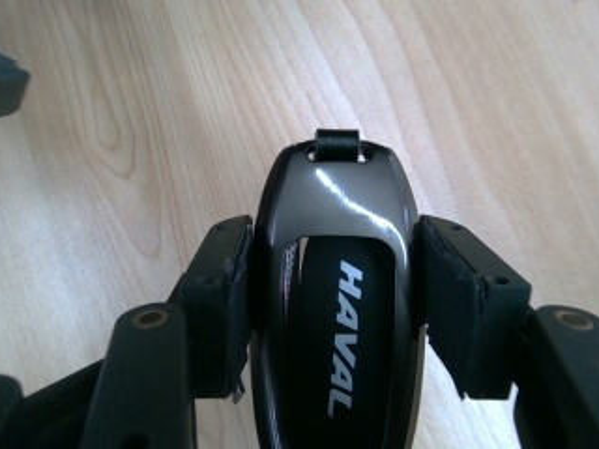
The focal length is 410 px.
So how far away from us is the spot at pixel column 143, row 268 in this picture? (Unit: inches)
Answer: Approx. 6.6in.
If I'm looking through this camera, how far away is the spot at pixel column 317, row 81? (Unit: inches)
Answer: Approx. 6.8in.
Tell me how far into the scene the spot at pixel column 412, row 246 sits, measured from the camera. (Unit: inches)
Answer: Approx. 3.4in.
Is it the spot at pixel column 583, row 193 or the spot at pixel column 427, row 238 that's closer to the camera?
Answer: The spot at pixel column 427, row 238.
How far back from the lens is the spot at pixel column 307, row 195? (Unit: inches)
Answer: Approx. 3.3in.
